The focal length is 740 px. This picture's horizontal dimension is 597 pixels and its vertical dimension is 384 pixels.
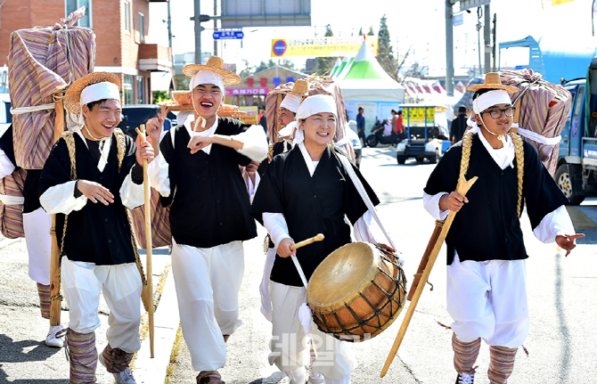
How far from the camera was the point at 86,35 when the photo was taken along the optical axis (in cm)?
591

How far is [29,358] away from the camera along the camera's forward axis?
5.34m

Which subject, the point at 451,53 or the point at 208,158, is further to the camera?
the point at 451,53

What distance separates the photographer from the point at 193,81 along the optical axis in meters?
5.07

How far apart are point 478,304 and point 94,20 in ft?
96.7

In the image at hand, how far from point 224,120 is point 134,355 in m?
1.85

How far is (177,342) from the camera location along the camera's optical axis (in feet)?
20.0

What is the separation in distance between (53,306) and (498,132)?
3.30 metres

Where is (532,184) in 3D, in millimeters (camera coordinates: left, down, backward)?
(-1476, -45, -4680)

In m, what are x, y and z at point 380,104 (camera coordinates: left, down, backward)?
(-4.36, -4.62, -39.19)

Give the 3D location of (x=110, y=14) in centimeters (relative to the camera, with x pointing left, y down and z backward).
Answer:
(796, -749, -3133)

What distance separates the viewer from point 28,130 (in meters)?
5.55

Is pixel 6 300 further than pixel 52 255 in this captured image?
Yes

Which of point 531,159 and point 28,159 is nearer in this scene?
point 531,159

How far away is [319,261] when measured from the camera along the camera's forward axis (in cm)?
470

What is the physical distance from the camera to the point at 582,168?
43.8 ft

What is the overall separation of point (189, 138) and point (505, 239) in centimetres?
218

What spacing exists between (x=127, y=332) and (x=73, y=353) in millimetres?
388

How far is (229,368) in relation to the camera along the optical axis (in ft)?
17.8

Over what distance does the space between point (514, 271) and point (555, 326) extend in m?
2.08

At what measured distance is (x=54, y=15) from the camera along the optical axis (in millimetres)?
29203

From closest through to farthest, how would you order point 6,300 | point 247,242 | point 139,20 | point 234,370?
point 234,370, point 6,300, point 247,242, point 139,20

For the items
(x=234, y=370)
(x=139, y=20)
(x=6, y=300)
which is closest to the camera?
(x=234, y=370)
